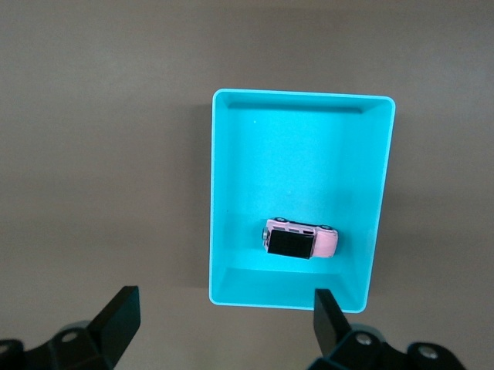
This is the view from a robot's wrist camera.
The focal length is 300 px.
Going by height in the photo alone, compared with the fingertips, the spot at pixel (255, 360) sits lower.
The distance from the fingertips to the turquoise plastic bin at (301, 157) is 37.1 centimetres.
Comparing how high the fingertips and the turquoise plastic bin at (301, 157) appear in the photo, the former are lower.
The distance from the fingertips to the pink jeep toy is 32.8 centimetres.
